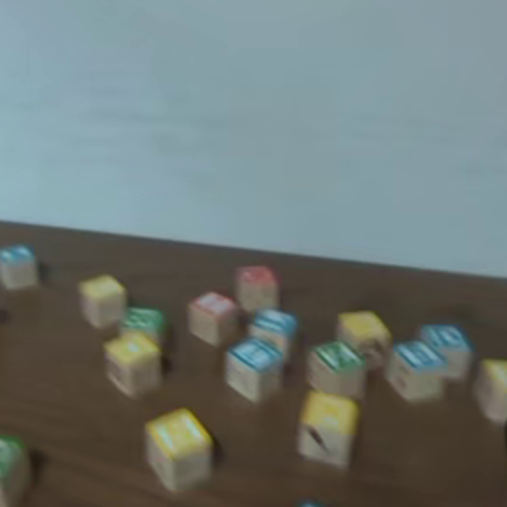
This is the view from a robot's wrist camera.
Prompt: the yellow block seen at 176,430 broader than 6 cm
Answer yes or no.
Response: no

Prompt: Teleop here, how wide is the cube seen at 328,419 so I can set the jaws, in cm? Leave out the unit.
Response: 3

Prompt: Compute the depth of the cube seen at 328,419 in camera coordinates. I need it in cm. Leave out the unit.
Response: 36

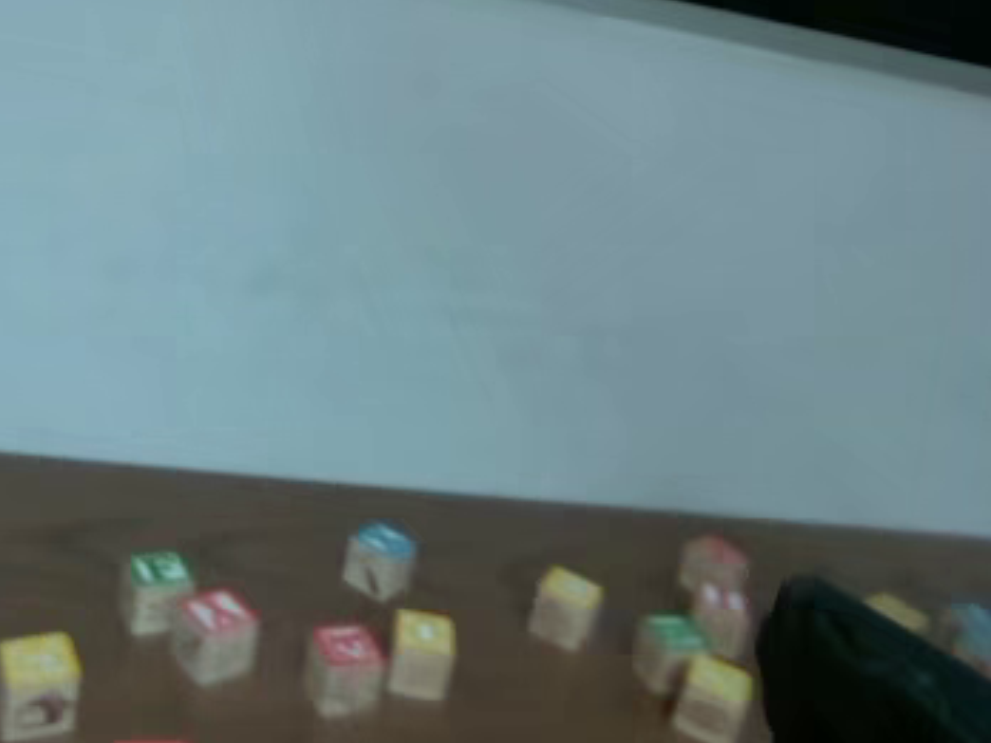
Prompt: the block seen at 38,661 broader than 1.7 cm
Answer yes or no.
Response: yes

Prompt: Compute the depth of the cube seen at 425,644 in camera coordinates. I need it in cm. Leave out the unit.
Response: 47

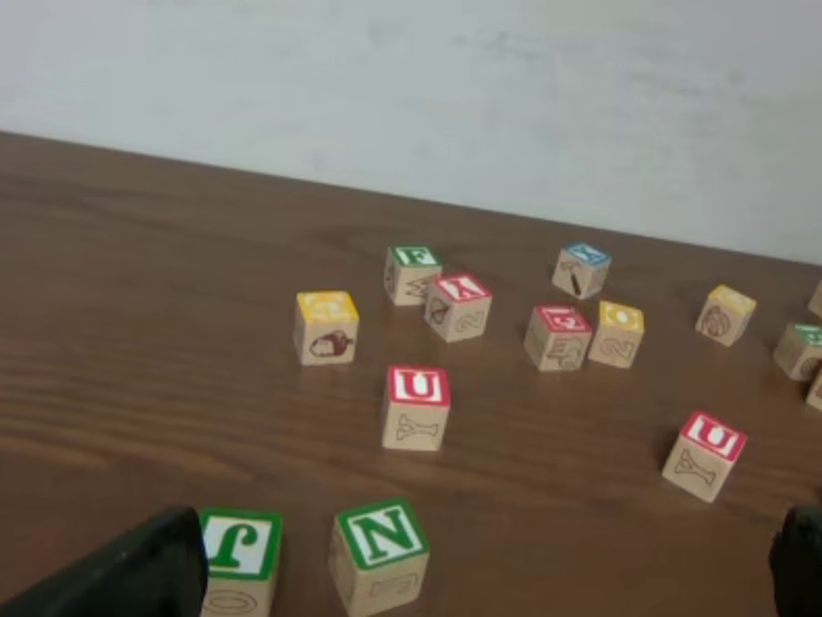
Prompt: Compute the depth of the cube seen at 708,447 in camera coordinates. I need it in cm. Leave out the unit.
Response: 35

